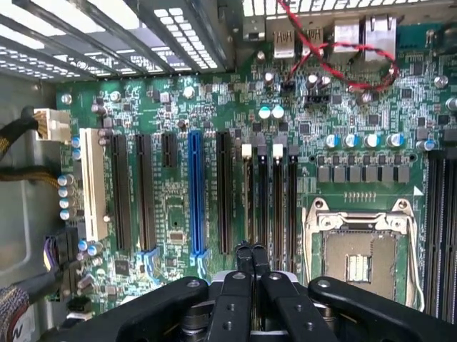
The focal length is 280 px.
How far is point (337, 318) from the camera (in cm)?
9.6
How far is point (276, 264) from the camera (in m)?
0.205
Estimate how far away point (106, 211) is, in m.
0.222
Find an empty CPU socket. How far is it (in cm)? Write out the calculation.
Pixel: (360, 256)
Endpoints: (303, 247), (410, 252)
Size in the image = √((410 - 303)² + (252 - 247)²) = 107 px
True size ≈ 7.3 cm
Distance from the camera = focal length × true size / size in the image = 280 × 7.3 / 107 = 19.1 cm
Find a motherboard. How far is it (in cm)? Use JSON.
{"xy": [178, 199], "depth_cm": 21.6}
